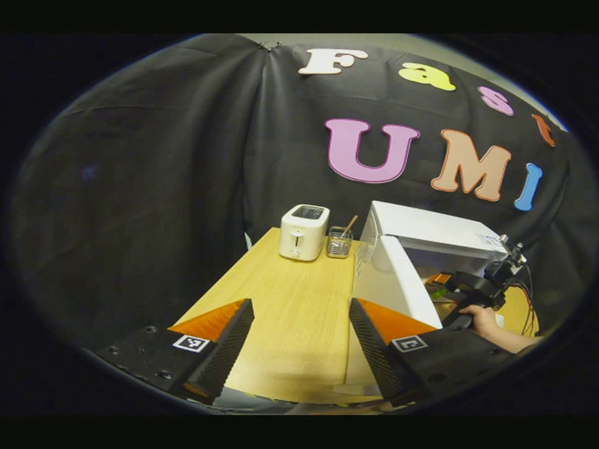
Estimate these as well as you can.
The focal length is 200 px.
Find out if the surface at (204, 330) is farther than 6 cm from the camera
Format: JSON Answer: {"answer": true}
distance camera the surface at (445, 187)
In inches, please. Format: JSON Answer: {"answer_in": 21.9}
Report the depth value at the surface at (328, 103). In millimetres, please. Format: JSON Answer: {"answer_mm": 574}
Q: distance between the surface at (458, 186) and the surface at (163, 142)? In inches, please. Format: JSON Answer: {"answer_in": 37.0}
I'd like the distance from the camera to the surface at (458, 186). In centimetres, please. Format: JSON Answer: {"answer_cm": 53.5}
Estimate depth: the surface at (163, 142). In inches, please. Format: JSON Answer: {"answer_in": 15.0}
